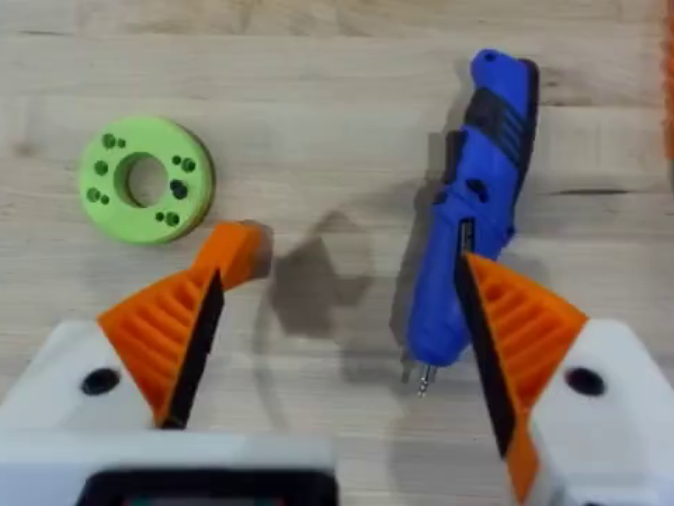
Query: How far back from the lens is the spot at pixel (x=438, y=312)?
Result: 322 millimeters
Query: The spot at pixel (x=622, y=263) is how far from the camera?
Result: 360 millimeters
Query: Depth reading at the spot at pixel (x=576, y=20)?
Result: 354 millimeters
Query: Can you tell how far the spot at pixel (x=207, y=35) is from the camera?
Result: 362 millimeters
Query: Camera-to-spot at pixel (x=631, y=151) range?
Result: 357 millimeters
